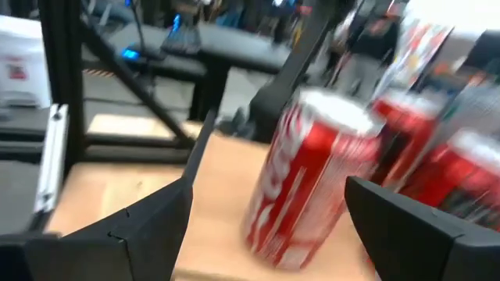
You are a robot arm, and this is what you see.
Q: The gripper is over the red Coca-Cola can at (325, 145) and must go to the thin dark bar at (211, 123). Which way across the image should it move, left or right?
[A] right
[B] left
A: B
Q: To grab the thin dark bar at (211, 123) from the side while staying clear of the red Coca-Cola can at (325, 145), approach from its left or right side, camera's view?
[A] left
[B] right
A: A
